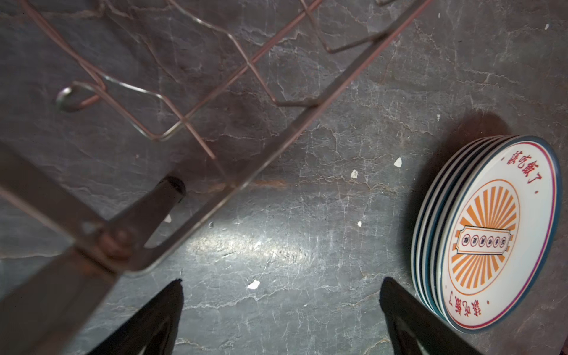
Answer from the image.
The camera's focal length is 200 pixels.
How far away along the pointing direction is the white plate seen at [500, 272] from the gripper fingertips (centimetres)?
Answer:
About 8.6 cm.
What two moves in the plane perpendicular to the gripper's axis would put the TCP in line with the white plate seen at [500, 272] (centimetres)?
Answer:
23.9 cm right, 9.7 cm down.
